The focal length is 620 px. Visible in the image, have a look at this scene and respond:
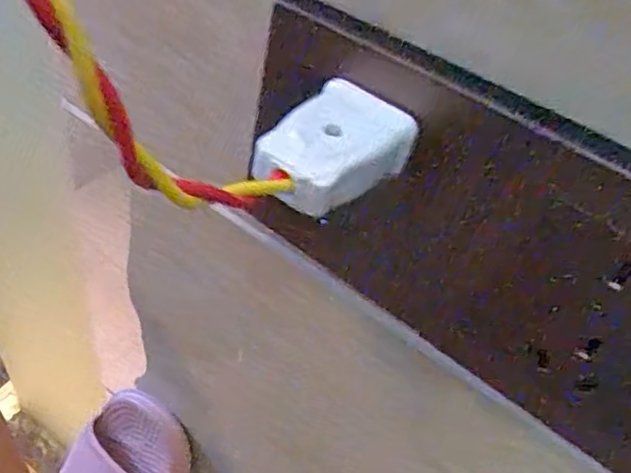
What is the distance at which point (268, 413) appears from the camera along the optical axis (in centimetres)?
39.7

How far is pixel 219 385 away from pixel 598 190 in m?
0.284

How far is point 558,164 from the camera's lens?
0.175m

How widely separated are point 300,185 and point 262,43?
0.072m

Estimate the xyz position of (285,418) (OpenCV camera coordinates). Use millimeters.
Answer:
(-20, 117, 393)

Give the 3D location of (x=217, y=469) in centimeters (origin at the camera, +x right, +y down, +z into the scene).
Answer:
(-7.5, 17.9, 45.4)

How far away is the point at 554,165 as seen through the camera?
176mm

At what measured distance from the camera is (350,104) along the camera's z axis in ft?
0.621

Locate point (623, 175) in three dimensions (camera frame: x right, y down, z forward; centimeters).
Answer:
(7.0, -1.3, 16.8)

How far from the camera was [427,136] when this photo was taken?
190mm

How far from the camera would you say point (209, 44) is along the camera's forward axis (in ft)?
0.777

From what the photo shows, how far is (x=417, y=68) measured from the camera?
189 millimetres

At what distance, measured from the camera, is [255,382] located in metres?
0.386

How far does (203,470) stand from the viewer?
467 millimetres
